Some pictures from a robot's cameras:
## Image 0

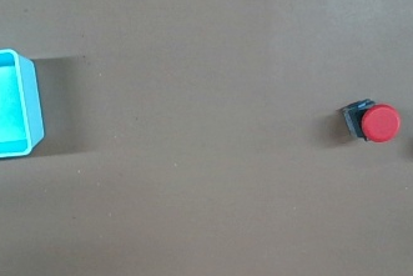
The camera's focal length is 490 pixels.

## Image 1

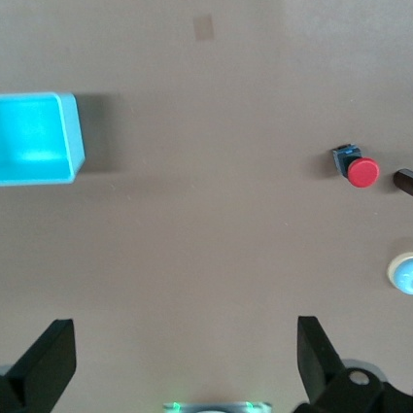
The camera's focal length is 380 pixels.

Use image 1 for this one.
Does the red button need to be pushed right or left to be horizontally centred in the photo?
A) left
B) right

A)

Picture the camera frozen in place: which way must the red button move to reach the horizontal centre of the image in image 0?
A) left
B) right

A)

